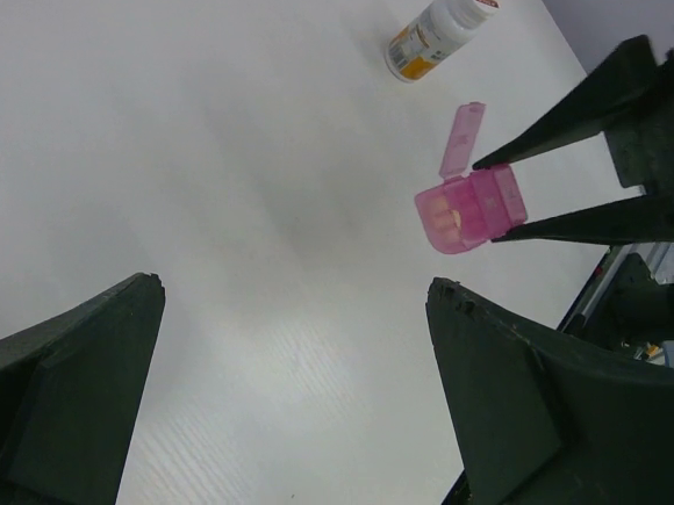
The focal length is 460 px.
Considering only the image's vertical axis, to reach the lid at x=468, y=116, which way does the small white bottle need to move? down
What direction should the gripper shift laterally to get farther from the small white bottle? left
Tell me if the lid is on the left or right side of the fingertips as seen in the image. right
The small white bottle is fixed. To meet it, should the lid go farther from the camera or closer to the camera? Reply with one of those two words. farther
